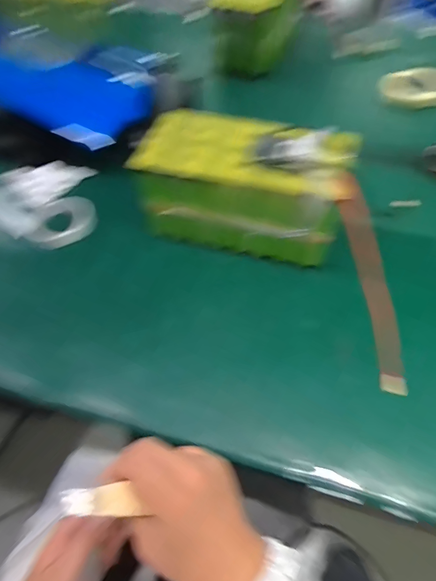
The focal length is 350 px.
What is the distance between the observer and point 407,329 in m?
0.484

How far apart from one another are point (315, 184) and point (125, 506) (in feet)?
1.254

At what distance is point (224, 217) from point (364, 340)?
10.61 inches

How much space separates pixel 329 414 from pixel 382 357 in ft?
0.392

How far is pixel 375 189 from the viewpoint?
597 mm

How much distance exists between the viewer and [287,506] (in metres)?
0.481

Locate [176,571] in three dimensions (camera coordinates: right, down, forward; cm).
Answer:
(-3.1, 20.7, 25.4)

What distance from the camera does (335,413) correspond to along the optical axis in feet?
1.615

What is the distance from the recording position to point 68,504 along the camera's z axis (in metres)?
0.241

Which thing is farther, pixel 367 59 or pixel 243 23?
pixel 367 59

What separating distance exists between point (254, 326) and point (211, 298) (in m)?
0.082

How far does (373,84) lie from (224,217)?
66.2 centimetres

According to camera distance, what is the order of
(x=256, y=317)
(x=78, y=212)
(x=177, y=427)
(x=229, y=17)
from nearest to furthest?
(x=177, y=427) → (x=256, y=317) → (x=78, y=212) → (x=229, y=17)

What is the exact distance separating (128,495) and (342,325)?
35.3cm

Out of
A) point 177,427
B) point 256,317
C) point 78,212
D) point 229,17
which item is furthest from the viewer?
point 229,17

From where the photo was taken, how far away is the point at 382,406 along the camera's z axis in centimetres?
47.9

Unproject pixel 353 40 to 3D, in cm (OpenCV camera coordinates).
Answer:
(35.5, -65.6, 90.3)

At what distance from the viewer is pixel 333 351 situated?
0.496m

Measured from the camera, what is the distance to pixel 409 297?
0.487 meters

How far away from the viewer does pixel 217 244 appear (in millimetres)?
554

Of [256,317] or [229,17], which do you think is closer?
[256,317]

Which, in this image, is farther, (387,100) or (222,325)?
(387,100)

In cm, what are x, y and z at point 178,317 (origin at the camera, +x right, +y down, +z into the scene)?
(-6.1, 4.2, 53.4)
